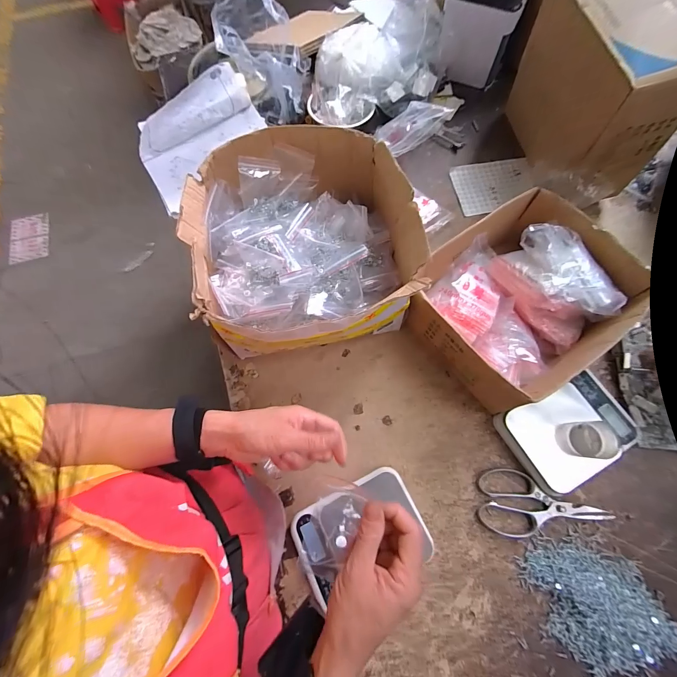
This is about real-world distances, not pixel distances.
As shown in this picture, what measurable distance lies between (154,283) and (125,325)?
27.8 cm

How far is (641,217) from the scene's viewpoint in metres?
0.691

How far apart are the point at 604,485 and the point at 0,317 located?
102.19 inches

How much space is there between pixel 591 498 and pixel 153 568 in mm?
613

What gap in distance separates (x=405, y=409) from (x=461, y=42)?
88.7cm

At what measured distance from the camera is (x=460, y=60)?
2.564ft

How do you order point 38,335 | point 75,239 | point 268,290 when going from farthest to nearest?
1. point 75,239
2. point 38,335
3. point 268,290

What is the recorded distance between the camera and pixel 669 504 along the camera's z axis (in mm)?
500

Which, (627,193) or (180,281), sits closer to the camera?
(627,193)

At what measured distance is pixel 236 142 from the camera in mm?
480

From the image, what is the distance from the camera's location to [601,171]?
572mm

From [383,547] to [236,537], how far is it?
18.8cm

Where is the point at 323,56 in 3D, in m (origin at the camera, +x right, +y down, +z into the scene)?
(-0.036, -0.662, 0.731)

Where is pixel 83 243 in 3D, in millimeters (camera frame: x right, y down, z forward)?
(-1510, -563, 1845)

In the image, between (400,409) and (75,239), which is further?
(75,239)

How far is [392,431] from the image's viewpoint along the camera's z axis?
0.547 meters

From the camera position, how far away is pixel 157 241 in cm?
176.3

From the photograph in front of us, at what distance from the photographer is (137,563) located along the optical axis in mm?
221

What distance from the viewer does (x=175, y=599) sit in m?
0.246

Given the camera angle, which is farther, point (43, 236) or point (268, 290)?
point (43, 236)

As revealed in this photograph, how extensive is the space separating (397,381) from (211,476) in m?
0.340

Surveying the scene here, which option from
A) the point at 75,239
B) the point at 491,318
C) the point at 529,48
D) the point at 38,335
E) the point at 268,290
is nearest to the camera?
the point at 268,290

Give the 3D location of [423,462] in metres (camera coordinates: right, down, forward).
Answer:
(0.145, 0.212, 0.533)
